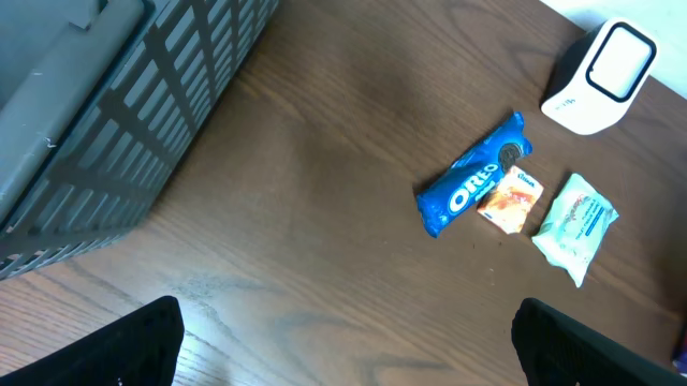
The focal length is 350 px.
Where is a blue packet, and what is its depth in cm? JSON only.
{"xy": [476, 173], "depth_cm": 41.2}
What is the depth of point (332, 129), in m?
0.415
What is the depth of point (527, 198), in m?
0.427
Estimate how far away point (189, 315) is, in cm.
35.6
